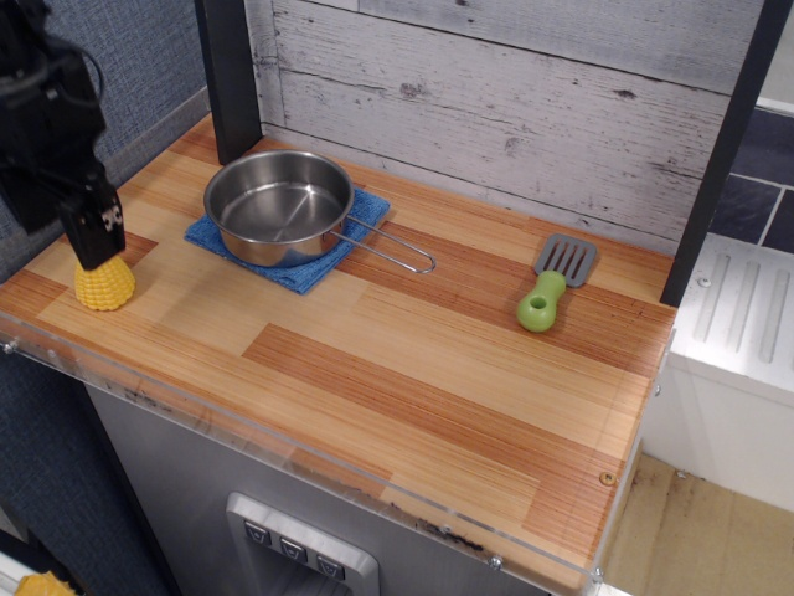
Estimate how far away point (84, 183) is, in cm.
36.5
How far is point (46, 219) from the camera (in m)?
0.442
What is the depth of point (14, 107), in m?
0.354
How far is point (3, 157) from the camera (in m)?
0.407
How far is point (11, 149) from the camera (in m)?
0.379
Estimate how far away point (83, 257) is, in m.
0.406
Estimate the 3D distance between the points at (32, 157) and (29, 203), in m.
0.064
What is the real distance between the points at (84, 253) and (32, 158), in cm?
5.5
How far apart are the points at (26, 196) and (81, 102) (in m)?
0.077
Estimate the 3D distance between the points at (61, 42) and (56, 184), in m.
0.071
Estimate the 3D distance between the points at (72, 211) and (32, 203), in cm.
7.1
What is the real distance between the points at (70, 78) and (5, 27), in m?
0.042
